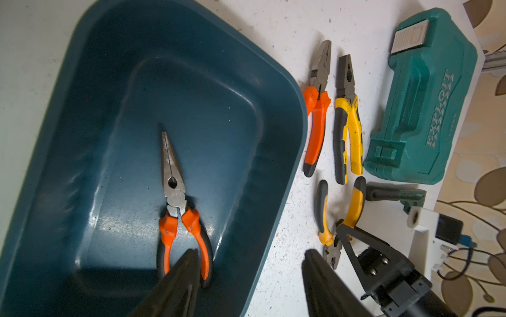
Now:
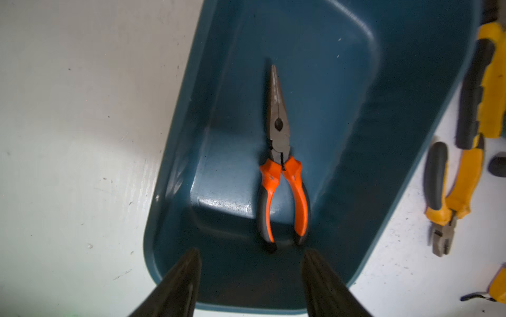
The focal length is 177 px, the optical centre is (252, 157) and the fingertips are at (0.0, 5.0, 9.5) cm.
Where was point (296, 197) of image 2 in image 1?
[198, 244]
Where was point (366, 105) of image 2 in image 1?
[256, 159]
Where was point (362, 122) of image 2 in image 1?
[253, 173]
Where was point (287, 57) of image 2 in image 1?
[180, 123]
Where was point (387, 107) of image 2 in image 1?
[268, 163]
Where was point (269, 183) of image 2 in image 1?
[165, 238]
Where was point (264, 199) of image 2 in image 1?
[162, 252]
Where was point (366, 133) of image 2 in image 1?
[255, 182]
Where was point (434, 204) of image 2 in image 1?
[321, 228]
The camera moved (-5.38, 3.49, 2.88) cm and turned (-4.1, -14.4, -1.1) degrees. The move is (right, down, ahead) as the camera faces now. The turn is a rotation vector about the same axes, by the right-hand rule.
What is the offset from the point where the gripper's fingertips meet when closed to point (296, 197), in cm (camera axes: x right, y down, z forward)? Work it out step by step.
In image 1: (198, 244)
Lens distortion: small
Corrected for the turn = (198, 244) rotated by (4.1, 14.4, 1.1) degrees = (244, 225)
Shift in x = 244 - 296 = -52 px
Pixels from centre = 244 - 252 = -8 px
Depth = (focal length * move right - pixels from centre * move ahead) / shift = (177 * (-5.38) - (-8) * 2.88) / (-52) = (-952.26 - (-23.04)) / (-52) = -929.22 / (-52) = 17.9 cm
Right of the camera: about 4.5 cm
Down from the camera: about 3.8 cm
From the fingertips = (right, down, depth) - fingertips = (4.5, 3.8, 17.9) - (0.0, 5.0, 9.5) = (4.5, -1.2, 8.4) cm
Between the fingers? no
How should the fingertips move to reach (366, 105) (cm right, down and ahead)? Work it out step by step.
In image 1: (256, 159)
Lens distortion: small
Corrected for the turn = (256, 159) rotated by (4.1, 14.4, 1.1) degrees = (302, 147)
Shift in x = 302 - 366 = -64 px
Pixels from centre = 302 - 252 = 50 px
Depth = (focal length * move right - pixels from centre * move ahead) / shift = (177 * (-5.38) - 50 * 2.88) / (-64) = (-952.26 - 144) / (-64) = -1096.26 / (-64) = 17.1 cm
Right of the camera: about 11.0 cm
Down from the camera: about -4.7 cm
From the fingertips = (right, down, depth) - fingertips = (11.0, -4.7, 17.1) - (0.0, 5.0, 9.5) = (11.0, -9.7, 7.6) cm
Between the fingers? no
